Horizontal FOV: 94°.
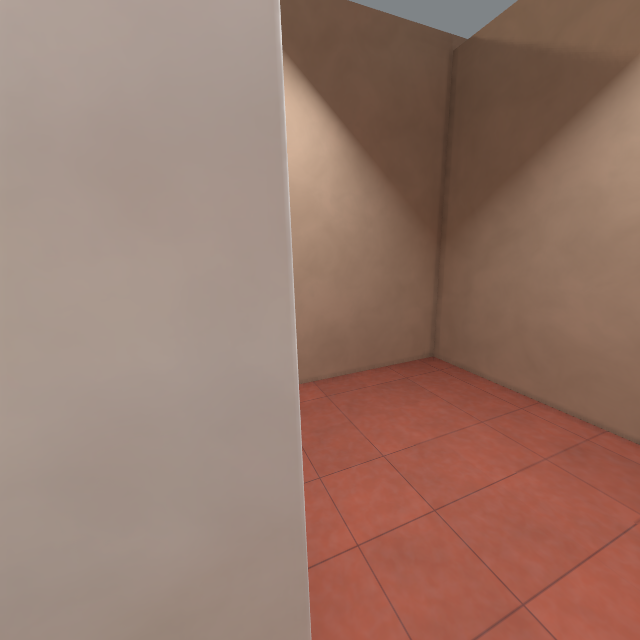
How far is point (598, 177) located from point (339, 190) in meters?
1.411

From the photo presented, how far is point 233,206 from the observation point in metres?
0.246

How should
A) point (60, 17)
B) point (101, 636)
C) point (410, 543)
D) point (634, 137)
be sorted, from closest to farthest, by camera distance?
point (60, 17) < point (101, 636) < point (410, 543) < point (634, 137)

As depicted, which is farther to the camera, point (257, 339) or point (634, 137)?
point (634, 137)

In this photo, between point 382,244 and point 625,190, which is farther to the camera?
point 382,244

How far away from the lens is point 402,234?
2336 mm

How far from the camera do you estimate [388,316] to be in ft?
8.024

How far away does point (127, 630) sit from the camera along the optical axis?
0.940 feet

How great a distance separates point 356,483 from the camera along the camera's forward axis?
1.285 m

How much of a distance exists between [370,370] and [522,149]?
1811mm

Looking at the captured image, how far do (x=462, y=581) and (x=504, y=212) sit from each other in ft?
6.619

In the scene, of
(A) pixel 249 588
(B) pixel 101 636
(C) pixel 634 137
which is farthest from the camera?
(C) pixel 634 137

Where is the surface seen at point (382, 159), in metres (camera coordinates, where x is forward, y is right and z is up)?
(2.139, 0.454, 1.165)

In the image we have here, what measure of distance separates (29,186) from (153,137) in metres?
0.086

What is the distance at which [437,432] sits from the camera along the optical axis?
162.1cm

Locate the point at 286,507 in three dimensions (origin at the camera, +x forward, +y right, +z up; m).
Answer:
(0.330, -0.038, -0.210)

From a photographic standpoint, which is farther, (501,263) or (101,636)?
(501,263)

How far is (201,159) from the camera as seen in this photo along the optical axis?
23.1 centimetres

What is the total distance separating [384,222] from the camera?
2.251 meters

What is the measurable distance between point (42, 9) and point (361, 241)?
6.956 feet

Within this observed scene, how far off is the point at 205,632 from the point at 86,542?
181 millimetres

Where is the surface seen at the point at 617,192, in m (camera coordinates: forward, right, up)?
(1.441, 1.455, 0.624)

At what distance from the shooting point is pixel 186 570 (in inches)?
11.74
